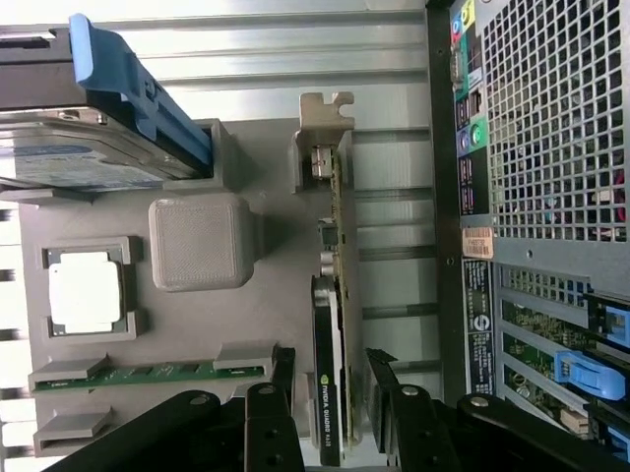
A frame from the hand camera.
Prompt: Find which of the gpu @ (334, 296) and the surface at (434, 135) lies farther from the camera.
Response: surface at (434, 135)

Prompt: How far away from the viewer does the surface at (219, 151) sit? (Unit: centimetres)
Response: 21.4

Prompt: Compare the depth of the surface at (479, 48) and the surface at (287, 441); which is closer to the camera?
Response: surface at (287, 441)

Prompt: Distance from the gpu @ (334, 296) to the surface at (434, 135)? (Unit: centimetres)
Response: 13.1

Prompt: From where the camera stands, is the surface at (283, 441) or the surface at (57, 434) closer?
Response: surface at (283, 441)

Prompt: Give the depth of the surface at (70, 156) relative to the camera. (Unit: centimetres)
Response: 14.8

